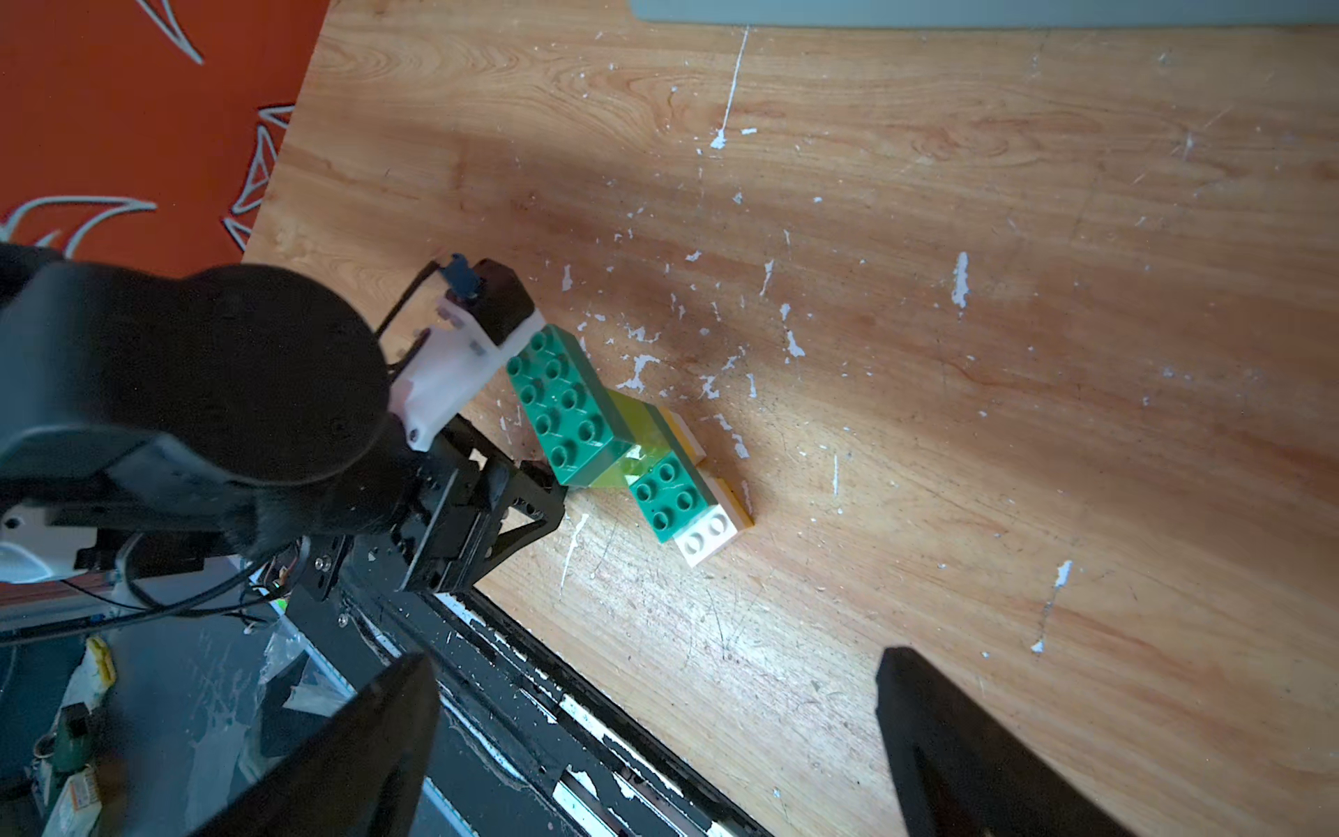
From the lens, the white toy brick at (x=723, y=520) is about 9.5in away.
